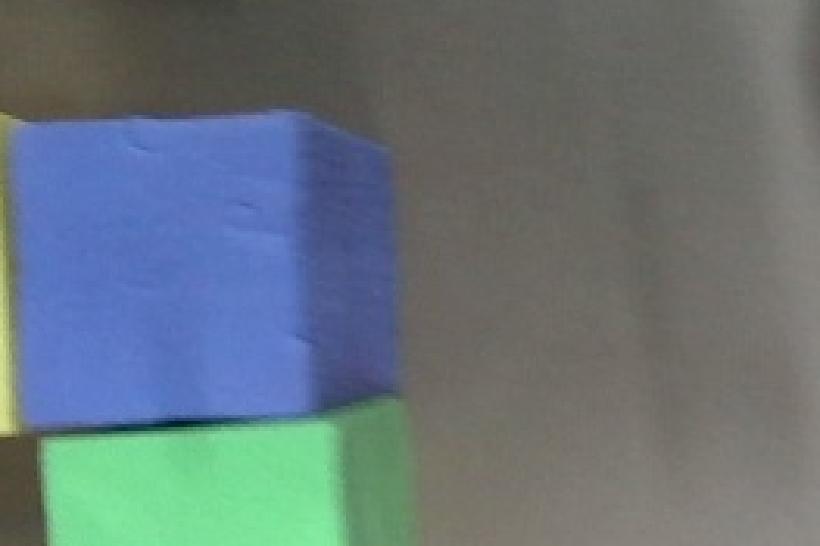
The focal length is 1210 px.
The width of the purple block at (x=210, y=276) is 0.079 m.
